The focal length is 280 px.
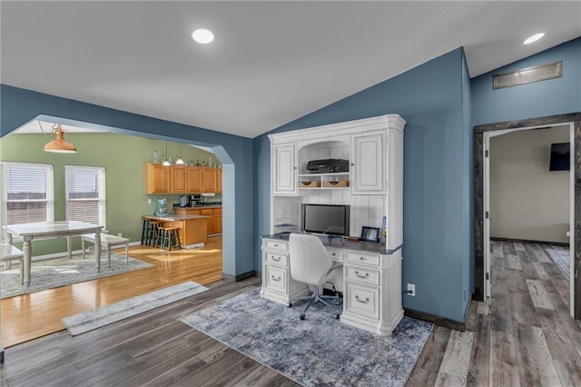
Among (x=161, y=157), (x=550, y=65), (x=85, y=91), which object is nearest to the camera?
(x=85, y=91)

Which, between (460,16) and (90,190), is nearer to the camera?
(460,16)

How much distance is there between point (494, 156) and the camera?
7.25 metres

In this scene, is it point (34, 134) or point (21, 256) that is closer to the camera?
point (21, 256)

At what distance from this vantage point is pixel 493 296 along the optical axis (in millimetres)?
3729

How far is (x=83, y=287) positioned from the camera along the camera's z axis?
409 centimetres

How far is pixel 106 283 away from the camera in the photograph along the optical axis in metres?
4.26

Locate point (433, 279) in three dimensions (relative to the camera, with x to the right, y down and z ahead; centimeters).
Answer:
(150, 90, 298)

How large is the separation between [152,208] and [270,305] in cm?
553

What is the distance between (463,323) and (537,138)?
6.24m

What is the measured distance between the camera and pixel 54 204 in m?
5.95

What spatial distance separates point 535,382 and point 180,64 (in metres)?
3.70

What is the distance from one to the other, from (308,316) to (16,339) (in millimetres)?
2798

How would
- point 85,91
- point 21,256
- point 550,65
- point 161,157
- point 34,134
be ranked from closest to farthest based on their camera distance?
1. point 85,91
2. point 550,65
3. point 21,256
4. point 34,134
5. point 161,157

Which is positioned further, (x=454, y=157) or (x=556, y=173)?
(x=556, y=173)

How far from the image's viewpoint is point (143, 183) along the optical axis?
24.3 feet

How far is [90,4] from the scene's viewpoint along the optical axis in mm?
1689

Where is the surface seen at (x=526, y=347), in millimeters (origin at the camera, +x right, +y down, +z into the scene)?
(2083, 1361, 2510)

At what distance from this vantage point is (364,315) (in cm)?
286

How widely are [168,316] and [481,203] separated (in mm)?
4011

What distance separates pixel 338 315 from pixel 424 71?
9.09 ft

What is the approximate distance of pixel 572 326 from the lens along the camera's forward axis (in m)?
2.89

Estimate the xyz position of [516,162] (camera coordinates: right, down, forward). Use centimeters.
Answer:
(554, -77, 695)
